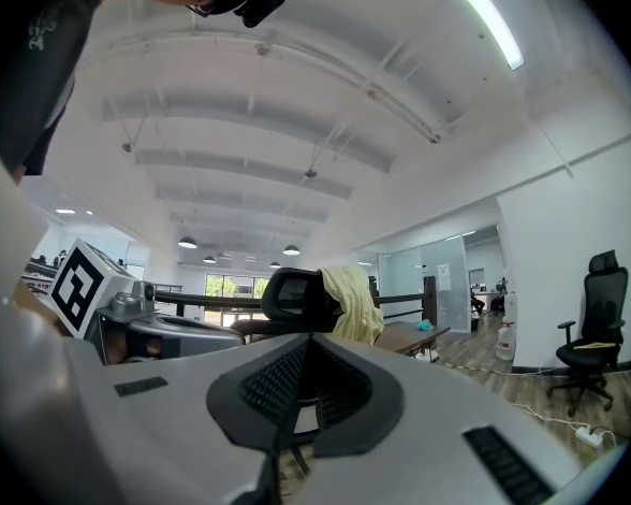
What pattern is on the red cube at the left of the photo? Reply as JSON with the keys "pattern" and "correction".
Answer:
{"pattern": "black and white square marker", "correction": "the cube is white and black, not red"}
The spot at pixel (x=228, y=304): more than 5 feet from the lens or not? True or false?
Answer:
False.
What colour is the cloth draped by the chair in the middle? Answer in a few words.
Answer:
Pale yellow
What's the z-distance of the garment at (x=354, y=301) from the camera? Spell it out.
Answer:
One foot.
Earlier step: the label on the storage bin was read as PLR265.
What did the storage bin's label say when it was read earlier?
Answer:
The storage bin's label was read as PLR265.
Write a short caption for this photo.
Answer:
Fisheye view of a bright office space
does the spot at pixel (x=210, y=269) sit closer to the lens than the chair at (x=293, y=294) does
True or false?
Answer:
False.
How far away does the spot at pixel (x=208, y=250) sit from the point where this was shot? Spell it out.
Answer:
Twenty feet.
